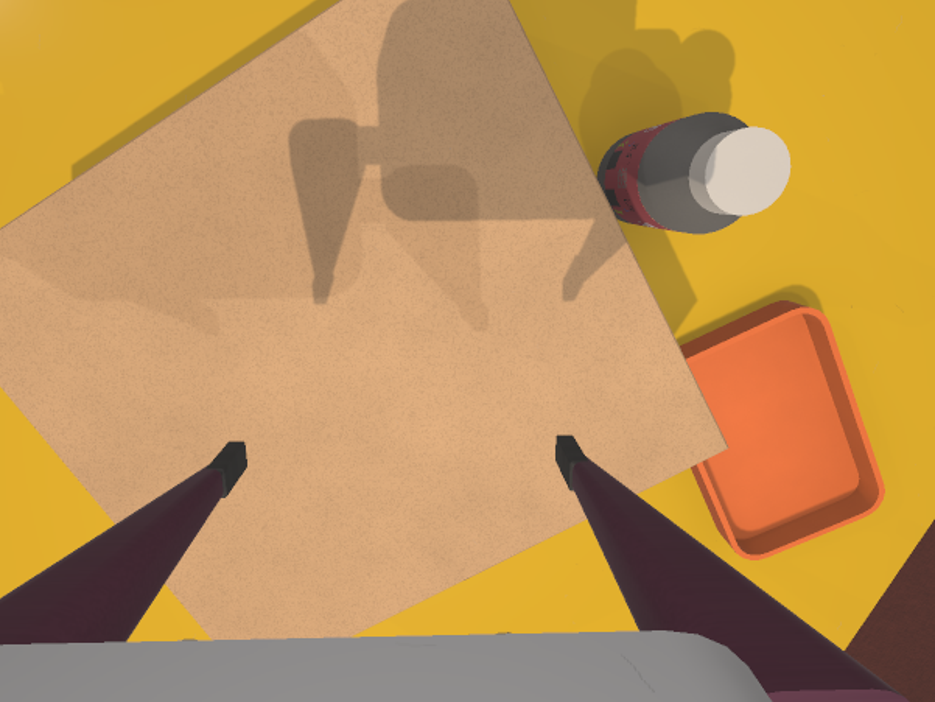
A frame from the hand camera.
Input: How far do I need to slide sideways to line up with the tray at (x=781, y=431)?
Options: 22 cm right | 22 cm left
Output: 22 cm right
Input: How far do I need to slide sideways to line up with the bottle?
Options: 11 cm left | 11 cm right
Output: 11 cm right
Input: How far do I need to slide sideways to line up with point (x=224, y=393)?
Options: 8 cm right | 8 cm left
Output: 8 cm left
